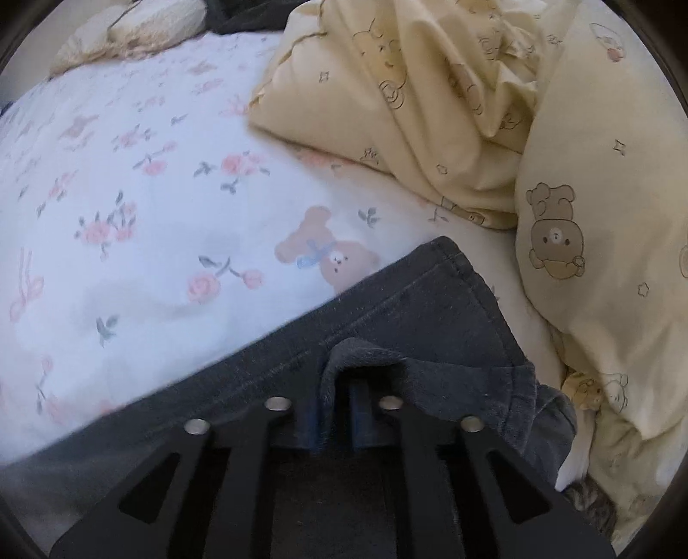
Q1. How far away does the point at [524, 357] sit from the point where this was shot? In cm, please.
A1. I'd estimate 15.7 centimetres.

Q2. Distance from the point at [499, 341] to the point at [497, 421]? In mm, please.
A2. They're about 60 millimetres apart.

